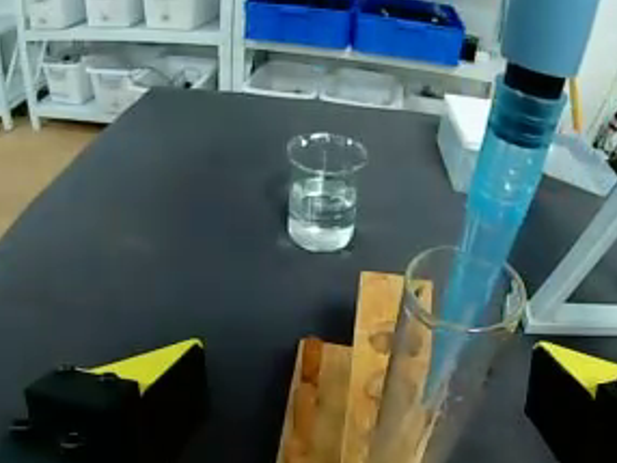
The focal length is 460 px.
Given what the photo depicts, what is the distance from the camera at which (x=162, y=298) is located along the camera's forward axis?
0.337 m

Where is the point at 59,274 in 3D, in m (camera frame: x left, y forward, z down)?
(0.211, 0.343, 0.040)

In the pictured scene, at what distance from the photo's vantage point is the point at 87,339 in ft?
0.979

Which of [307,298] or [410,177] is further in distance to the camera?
[410,177]

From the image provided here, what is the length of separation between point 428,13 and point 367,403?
82.16 inches

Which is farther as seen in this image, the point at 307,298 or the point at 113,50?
the point at 113,50

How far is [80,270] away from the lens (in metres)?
0.351

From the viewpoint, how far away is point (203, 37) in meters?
1.731

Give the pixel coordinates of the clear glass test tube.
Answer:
(428, 395)

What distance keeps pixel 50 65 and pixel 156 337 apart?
7.346 feet

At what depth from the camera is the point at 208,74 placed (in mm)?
1889

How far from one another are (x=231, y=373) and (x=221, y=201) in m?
0.197

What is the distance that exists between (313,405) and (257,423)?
3.8 centimetres

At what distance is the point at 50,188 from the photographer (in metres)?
0.436

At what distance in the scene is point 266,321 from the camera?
327 mm

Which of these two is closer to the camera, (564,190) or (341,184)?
(341,184)

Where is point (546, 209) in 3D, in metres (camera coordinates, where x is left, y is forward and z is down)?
(-0.261, 0.453, -0.020)

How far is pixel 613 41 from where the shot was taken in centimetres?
184.3
